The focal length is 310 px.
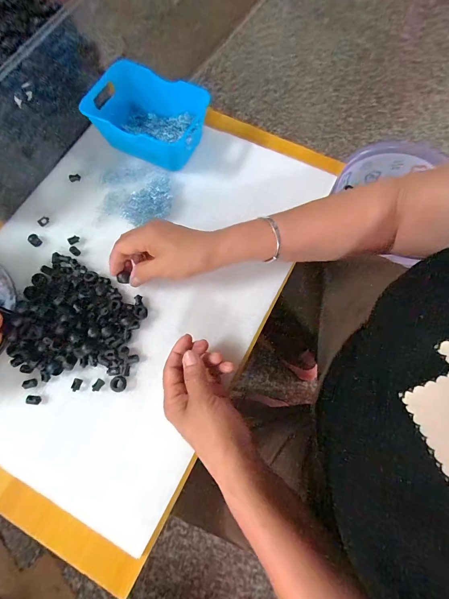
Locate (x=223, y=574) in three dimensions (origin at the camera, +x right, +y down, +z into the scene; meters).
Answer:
(-0.003, 0.652, 0.738)

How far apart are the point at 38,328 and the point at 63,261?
0.094 m

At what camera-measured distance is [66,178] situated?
448 mm

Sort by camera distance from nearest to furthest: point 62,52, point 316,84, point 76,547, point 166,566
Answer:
point 76,547 → point 62,52 → point 166,566 → point 316,84

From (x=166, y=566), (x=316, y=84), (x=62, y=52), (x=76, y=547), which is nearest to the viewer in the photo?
(x=76, y=547)

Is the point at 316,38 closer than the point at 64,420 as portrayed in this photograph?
No

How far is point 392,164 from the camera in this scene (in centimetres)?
73.6

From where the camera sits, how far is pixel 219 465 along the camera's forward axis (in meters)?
0.286

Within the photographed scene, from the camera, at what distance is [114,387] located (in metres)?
0.353

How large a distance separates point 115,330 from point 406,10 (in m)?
1.849

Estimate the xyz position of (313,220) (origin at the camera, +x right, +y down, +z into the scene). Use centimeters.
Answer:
(10.2, -9.1, 35.8)

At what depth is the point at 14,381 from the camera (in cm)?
36.1

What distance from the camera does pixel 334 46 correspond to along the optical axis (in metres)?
1.272

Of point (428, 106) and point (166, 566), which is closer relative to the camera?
point (166, 566)

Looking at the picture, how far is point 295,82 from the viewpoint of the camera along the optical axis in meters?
1.108

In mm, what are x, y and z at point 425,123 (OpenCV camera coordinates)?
(716, -627, 1111)

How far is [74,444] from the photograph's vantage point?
34.4cm

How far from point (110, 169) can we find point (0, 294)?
0.748 ft

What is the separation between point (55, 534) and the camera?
1.064 feet

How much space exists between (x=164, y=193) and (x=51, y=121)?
17.6cm

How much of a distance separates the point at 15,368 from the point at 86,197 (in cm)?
24.2

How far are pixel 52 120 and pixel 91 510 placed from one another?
47.9 cm

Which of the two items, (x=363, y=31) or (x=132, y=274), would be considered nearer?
(x=132, y=274)
